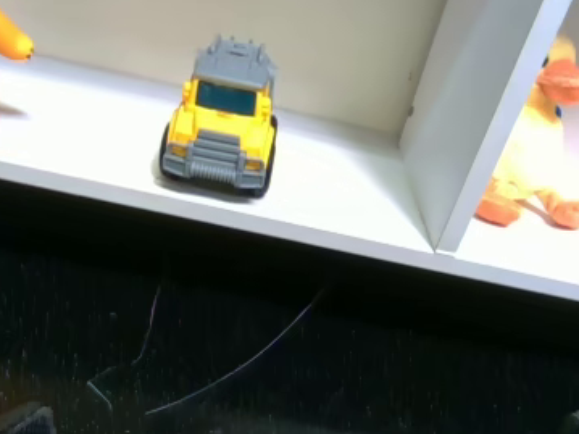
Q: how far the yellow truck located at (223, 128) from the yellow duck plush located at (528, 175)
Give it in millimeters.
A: 212 millimeters
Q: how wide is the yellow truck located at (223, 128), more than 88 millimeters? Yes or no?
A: no
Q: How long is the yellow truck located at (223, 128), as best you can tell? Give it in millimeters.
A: 80 millimeters
